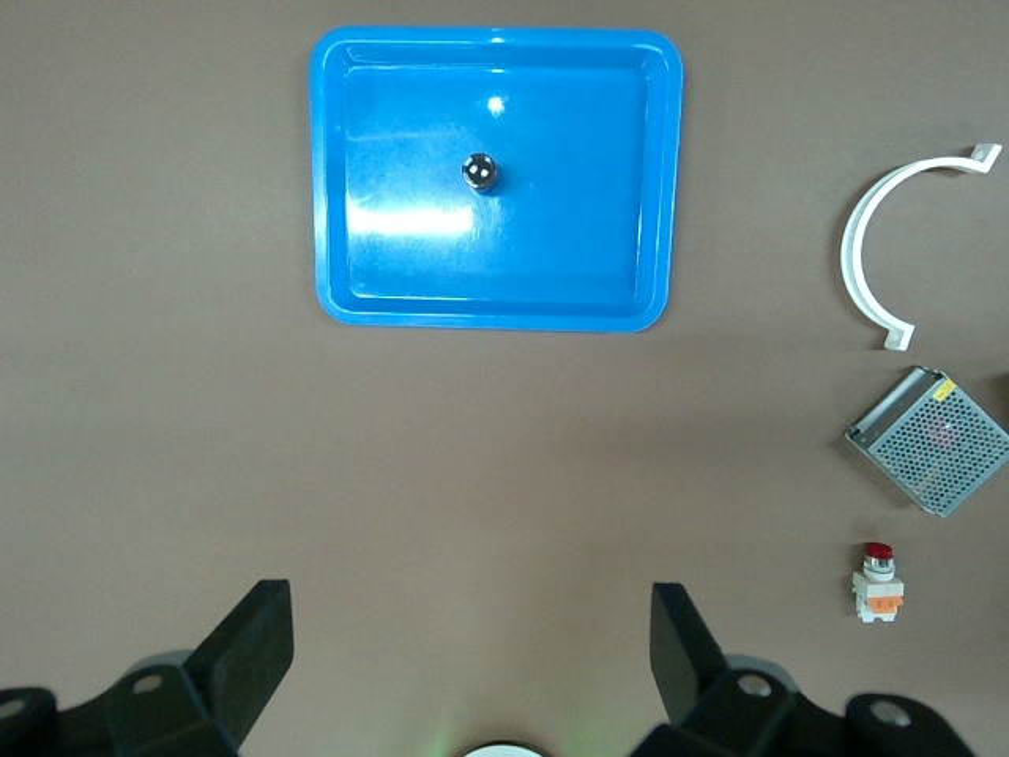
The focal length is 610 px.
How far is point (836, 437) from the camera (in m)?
0.625
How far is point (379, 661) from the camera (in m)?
0.692
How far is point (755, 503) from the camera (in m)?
0.642
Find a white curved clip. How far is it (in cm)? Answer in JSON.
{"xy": [982, 158], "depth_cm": 55.2}
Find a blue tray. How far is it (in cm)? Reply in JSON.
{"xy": [562, 248], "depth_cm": 59.5}
